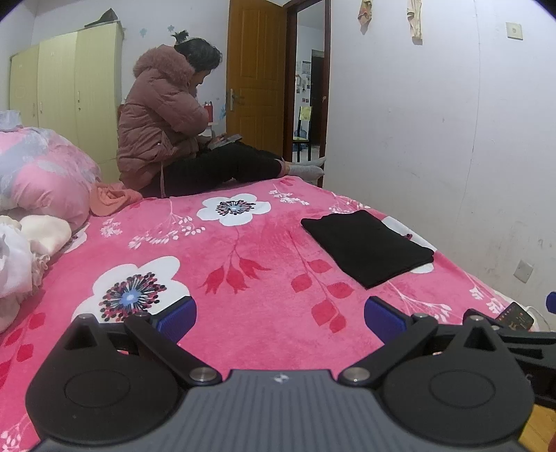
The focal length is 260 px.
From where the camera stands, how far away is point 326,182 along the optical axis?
2.09 metres

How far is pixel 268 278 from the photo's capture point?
19.98 inches

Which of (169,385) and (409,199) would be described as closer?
(169,385)

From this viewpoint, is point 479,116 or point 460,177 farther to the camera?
point 460,177

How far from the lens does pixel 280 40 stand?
78.77 inches

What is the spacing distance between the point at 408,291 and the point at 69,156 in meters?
1.29

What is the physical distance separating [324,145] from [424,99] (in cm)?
100.5

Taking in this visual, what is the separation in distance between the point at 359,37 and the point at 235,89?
1.10 metres

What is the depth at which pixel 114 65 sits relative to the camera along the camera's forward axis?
1309 millimetres

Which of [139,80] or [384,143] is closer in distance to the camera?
[139,80]

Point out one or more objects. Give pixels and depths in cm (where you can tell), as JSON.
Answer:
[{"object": "white wall", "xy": [451, 139], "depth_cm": 102.0}, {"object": "pink quilt", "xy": [41, 180]}, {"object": "pink flowered blanket", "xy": [243, 305], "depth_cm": 43.8}, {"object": "pink padded coat", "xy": [163, 128], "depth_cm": 82.8}, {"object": "black garment", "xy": [368, 249], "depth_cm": 58.6}, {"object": "phone", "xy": [514, 316]}]

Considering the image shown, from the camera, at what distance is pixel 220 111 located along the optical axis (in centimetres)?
197.3

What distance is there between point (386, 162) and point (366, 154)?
182 millimetres

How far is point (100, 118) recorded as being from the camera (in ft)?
4.79

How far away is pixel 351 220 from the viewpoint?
28.05 inches

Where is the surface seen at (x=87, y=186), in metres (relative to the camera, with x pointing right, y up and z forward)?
(-0.699, 0.195, 0.739)

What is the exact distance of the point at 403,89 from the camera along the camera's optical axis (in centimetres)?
117.6

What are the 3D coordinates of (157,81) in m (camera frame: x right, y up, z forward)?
(-0.430, 0.559, 0.717)
